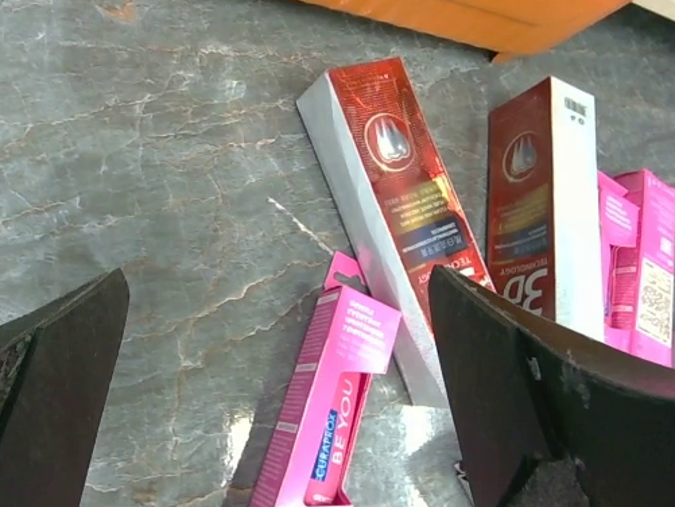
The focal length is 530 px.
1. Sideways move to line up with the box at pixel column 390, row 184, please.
61 mm right
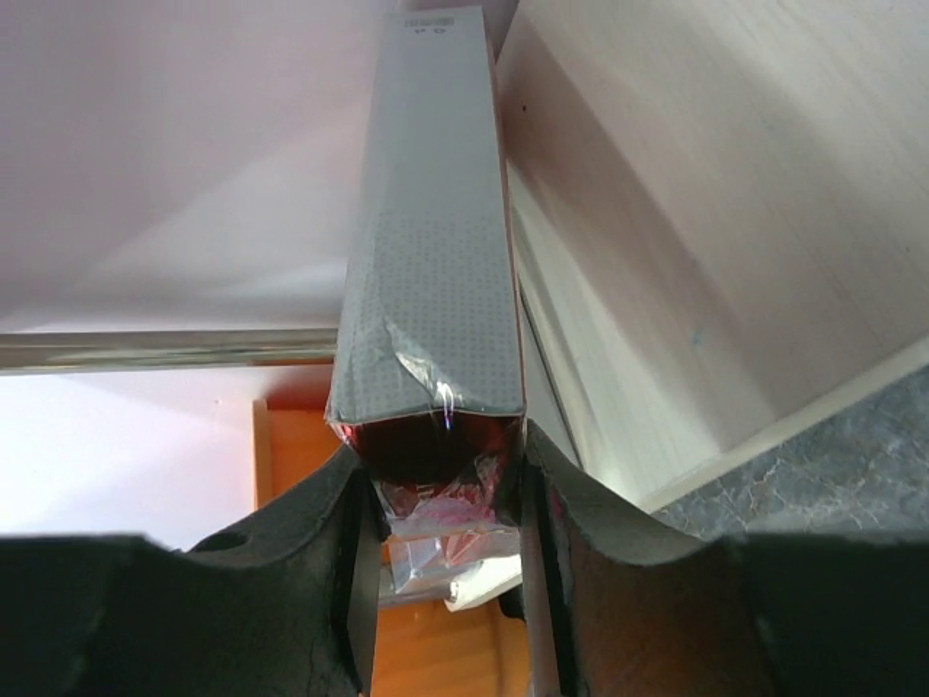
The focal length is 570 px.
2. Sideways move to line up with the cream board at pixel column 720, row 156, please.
66 mm right
